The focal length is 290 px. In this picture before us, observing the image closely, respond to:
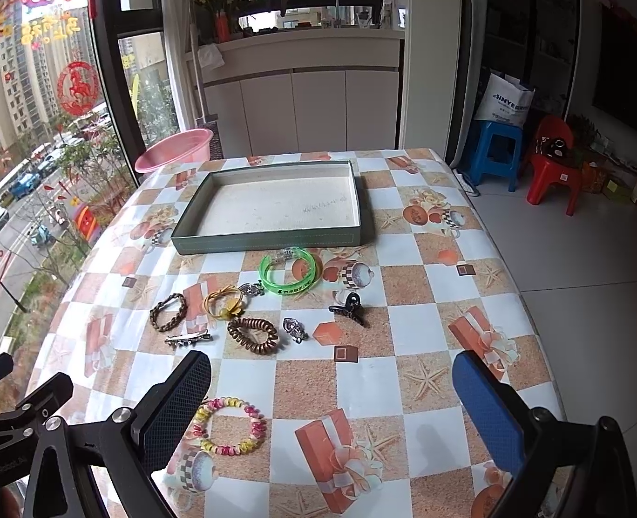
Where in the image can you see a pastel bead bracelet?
[229, 425]

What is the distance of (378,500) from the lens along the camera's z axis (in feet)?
0.587

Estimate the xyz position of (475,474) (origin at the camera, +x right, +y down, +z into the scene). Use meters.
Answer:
(0.145, 0.200, 0.180)

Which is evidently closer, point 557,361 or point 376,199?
point 376,199

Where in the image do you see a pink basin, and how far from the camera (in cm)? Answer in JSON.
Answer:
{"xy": [174, 150], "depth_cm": 124.8}

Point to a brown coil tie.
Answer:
(253, 335)

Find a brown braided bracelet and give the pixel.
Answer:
(168, 311)

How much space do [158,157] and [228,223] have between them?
108.6 centimetres

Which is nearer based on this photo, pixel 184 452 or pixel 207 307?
pixel 184 452

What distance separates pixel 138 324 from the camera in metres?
0.329

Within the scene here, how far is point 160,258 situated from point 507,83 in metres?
1.675

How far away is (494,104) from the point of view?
3.909 ft

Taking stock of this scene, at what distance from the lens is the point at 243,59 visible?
3.969 ft

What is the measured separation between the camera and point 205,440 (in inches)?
8.89

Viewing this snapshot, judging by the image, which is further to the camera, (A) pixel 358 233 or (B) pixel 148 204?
(B) pixel 148 204

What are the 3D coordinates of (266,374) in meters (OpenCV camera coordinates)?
(-0.056, 0.120, 0.279)

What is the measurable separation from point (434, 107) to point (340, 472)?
1556 mm

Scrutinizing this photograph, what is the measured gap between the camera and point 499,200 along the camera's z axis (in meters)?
1.475

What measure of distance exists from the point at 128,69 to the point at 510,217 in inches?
86.76

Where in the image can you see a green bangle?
(290,272)

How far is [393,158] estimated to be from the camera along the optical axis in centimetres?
60.5

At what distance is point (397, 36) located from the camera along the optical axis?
108.8 centimetres

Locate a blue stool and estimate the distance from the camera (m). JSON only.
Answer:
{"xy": [481, 144], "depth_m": 1.384}
